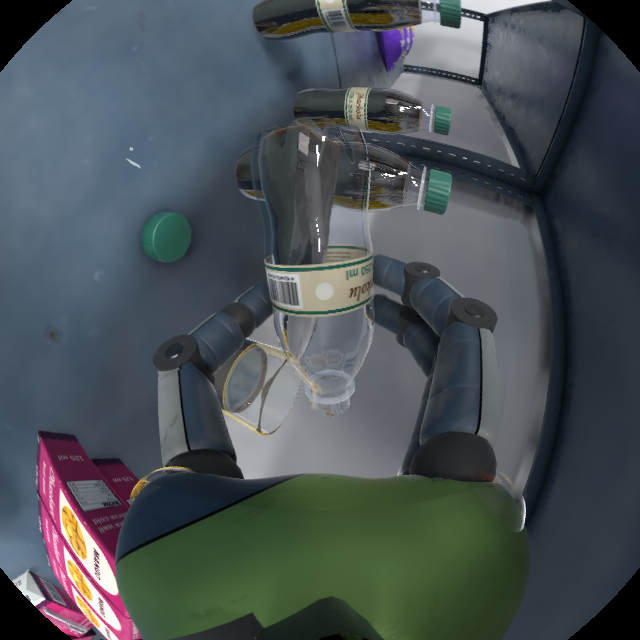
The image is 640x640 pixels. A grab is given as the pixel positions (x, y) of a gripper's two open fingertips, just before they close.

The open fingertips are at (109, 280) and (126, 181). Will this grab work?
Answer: No

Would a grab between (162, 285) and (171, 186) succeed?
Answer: Yes

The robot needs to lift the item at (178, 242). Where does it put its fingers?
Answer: [[157, 277], [171, 196]]

